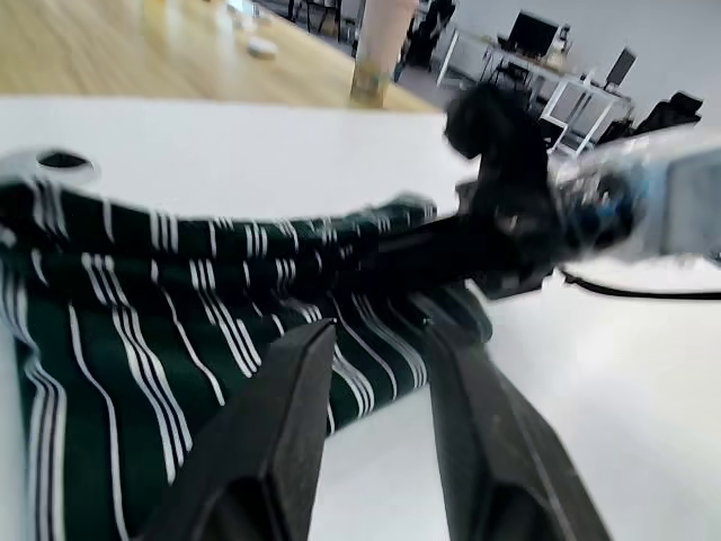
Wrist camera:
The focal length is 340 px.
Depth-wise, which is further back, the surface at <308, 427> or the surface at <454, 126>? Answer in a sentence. Between the surface at <308, 427> and the surface at <454, 126>, the object deeper in the scene is the surface at <454, 126>.
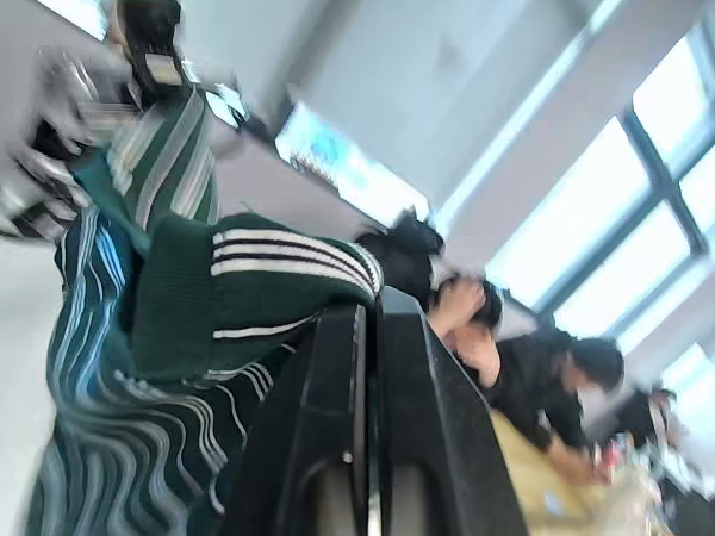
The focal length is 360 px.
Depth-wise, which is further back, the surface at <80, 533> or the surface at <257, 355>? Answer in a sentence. Between the surface at <80, 533> and the surface at <257, 355>, the object deeper in the scene is the surface at <80, 533>.
